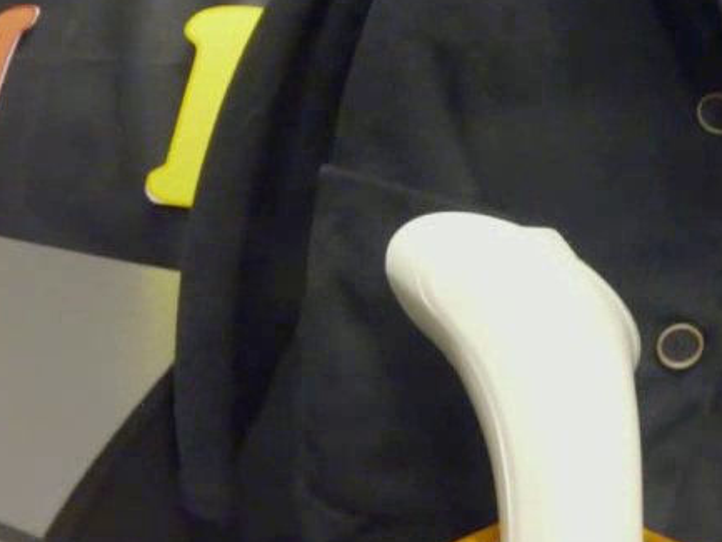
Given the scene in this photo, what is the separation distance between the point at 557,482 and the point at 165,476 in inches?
8.69

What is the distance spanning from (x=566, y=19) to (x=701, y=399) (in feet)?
0.65

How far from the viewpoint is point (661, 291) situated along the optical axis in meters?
0.19

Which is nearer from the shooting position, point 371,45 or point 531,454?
point 531,454

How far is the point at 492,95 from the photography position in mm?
196

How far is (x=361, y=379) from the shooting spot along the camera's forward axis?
0.682 feet

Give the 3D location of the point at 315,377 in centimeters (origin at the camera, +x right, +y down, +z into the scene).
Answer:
(-2.0, 4.8, 21.4)

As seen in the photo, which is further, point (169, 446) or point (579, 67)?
point (169, 446)

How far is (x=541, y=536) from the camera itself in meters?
0.09

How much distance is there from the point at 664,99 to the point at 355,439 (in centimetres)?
20.2

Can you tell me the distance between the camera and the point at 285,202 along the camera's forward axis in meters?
0.24

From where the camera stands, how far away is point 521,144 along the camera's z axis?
194mm

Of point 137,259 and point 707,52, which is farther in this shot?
point 137,259

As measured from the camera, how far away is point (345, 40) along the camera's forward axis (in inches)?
8.94

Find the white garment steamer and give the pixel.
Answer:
[542, 411]

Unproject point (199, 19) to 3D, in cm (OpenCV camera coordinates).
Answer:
(-26.6, -38.3, 63.5)

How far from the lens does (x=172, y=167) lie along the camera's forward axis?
0.68 m

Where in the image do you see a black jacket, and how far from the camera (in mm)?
(536, 94), 193 mm

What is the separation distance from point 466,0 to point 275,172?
0.376 ft
